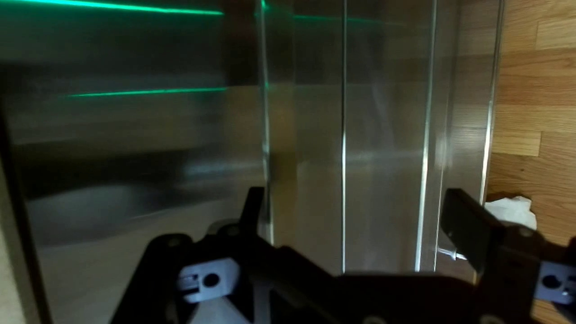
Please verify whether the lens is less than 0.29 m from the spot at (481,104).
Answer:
No
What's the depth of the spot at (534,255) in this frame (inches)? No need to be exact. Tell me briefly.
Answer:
Along the camera's viewing axis, the spot at (534,255) is 4 in out.
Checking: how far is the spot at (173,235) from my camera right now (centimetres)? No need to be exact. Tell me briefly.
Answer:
From the viewpoint of this photo, the spot at (173,235) is 11 cm away.
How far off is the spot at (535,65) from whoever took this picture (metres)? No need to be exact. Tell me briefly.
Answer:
The z-distance from the camera to the spot at (535,65) is 0.71 m.
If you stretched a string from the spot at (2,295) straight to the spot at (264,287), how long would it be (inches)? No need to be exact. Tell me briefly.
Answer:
The distance separating the spot at (2,295) and the spot at (264,287) is roughly 3 in.
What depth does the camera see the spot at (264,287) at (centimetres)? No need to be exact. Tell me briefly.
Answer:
The distance from the camera to the spot at (264,287) is 9 cm.
